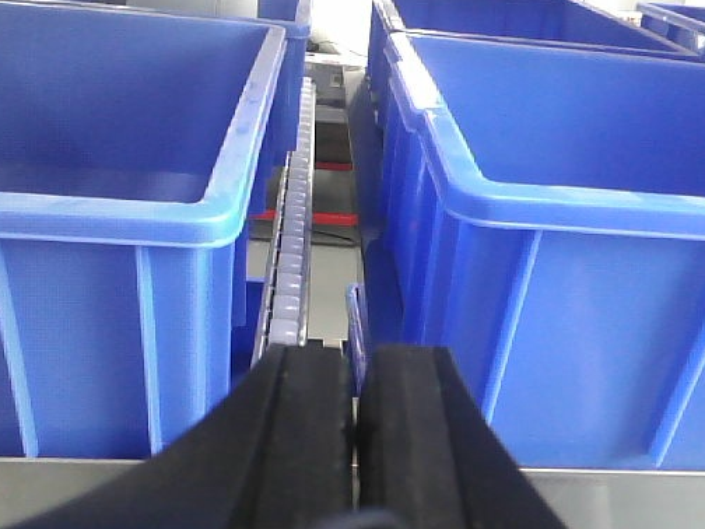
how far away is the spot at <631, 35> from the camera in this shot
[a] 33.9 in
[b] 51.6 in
[a] 33.9 in
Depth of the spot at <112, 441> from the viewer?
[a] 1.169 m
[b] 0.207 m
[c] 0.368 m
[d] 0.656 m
[c] 0.368 m
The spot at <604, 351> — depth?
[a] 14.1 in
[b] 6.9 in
[a] 14.1 in
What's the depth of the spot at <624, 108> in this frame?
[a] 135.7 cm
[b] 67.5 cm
[b] 67.5 cm
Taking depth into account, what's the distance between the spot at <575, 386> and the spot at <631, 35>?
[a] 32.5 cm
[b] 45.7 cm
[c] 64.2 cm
[c] 64.2 cm
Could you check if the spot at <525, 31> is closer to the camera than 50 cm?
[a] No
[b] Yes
[a] No
